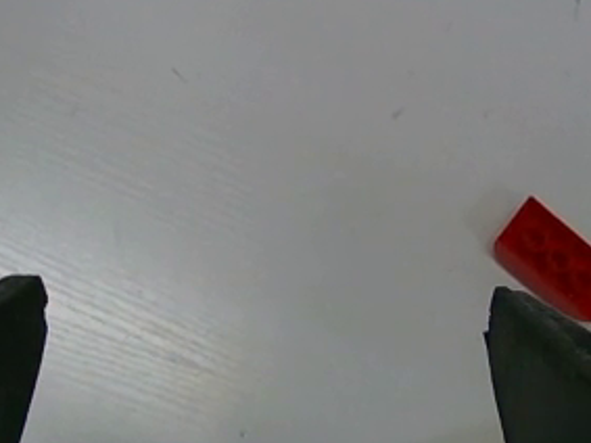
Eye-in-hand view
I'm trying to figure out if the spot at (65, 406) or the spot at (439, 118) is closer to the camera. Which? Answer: spot at (65, 406)
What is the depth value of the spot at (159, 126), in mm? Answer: 410
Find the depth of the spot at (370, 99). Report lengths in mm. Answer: 433
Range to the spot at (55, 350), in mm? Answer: 379
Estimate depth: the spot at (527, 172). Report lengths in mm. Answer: 439
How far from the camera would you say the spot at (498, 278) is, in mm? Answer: 422
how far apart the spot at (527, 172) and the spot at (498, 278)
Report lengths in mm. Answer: 61
